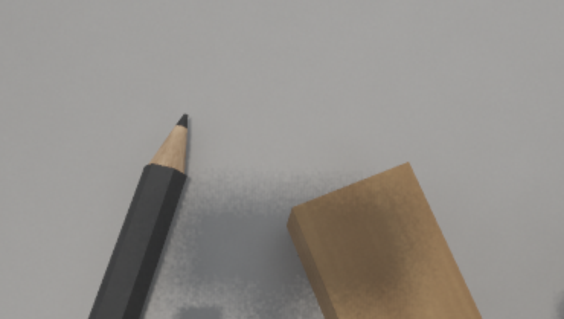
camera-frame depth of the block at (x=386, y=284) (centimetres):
12.3
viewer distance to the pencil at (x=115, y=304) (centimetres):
13.3
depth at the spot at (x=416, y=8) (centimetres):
17.2
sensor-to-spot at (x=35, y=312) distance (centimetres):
14.1
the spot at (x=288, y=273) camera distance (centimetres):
14.5
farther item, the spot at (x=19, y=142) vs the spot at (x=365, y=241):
spot at (x=19, y=142)
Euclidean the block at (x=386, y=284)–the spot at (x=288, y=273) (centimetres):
3.1
